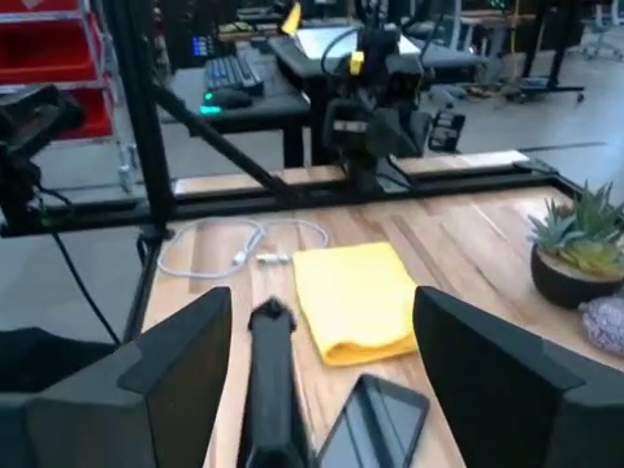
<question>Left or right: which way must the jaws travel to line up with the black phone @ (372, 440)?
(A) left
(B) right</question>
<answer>B</answer>
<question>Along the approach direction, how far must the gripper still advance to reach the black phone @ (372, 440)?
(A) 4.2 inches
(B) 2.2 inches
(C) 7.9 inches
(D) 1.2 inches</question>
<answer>C</answer>
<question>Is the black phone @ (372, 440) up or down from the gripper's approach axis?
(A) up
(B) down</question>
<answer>B</answer>
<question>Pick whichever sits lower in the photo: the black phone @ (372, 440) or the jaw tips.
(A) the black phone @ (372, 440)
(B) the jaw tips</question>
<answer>A</answer>
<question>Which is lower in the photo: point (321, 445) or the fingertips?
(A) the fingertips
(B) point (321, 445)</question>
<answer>B</answer>
